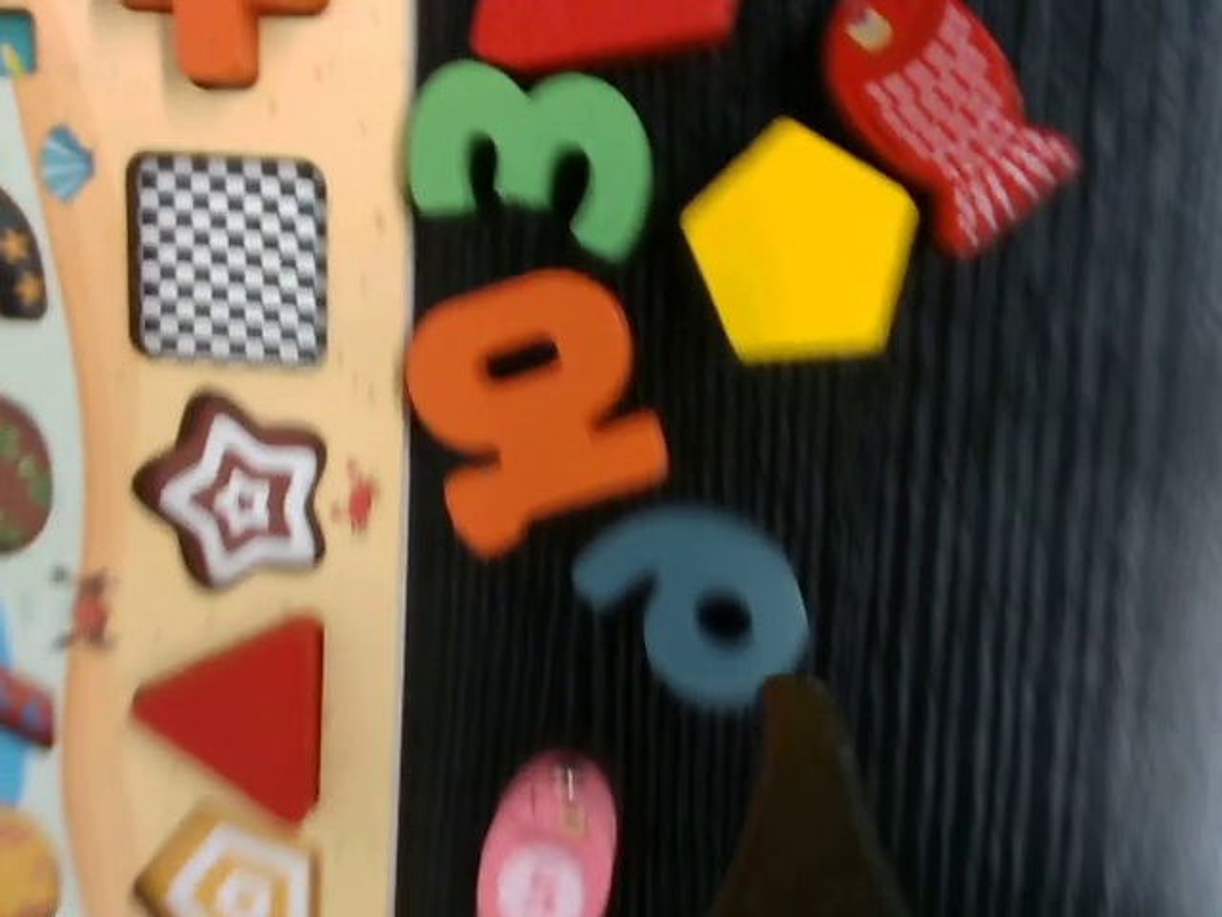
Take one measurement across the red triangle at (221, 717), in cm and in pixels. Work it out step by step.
Actual span ≈ 3.1 cm
Edges: (136, 716), (319, 720)
Apparent span = √((319 − 136)² + (720 − 716)²) = 183 px
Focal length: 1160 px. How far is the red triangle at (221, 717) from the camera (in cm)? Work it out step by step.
Depth = focal length × actual span ÷ apparent span = 1160 × 3.1 ÷ 183 = 19.7 cm
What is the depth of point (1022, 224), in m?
0.174
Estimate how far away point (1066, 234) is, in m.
0.174
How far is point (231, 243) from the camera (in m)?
0.185
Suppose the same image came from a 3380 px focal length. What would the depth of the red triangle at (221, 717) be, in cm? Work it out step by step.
Depth = focal length × actual span ÷ apparent span = 3380 × 3.1 ÷ 183 = 57.3 cm
